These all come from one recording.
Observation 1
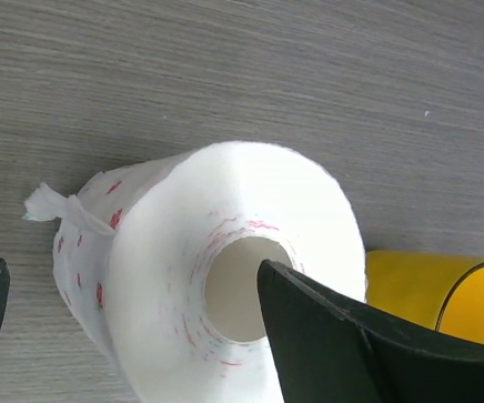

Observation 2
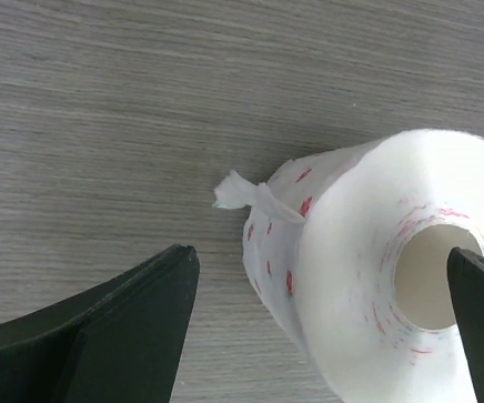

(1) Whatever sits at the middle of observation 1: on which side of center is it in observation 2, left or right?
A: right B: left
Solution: A: right
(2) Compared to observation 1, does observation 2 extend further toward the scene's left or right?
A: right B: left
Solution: B: left
